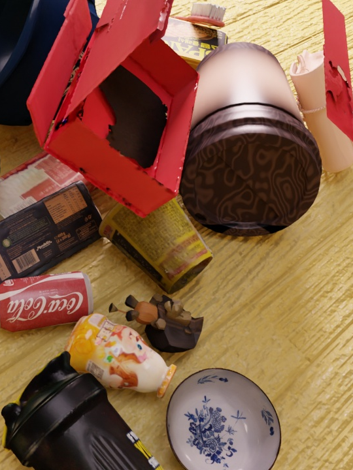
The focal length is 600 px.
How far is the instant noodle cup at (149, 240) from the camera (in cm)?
68.0
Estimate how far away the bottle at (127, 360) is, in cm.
59.7
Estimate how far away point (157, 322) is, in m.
0.60
